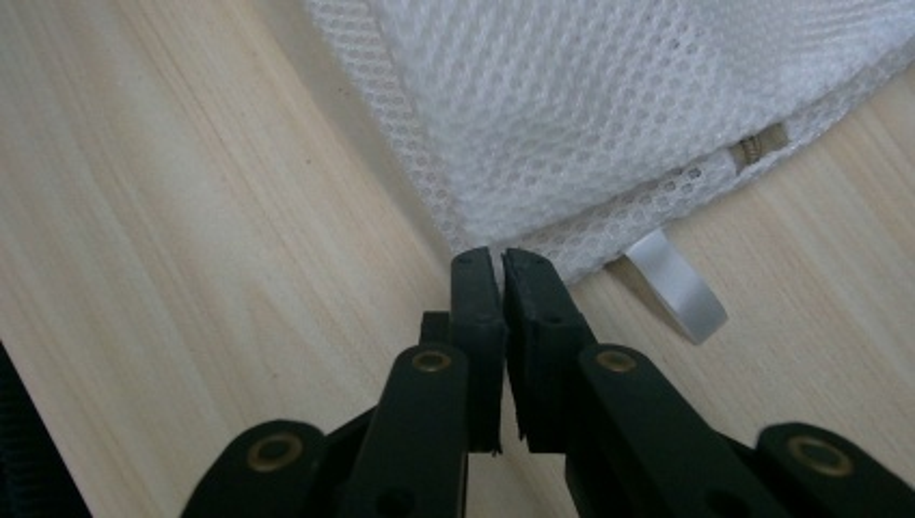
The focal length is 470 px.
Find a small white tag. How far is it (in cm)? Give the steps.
Pixel: (685, 294)
Edge pixels: (659, 299), (695, 272)
Apparent span = √((695 − 659)² + (299 − 272)²) = 45 px
Physical span ≈ 1.1 cm
Depth = focal length × physical span / apparent span = 470 × 1.1 / 45 = 11.5 cm
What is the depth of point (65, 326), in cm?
12.7
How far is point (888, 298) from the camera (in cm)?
11.6
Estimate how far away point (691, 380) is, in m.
0.117
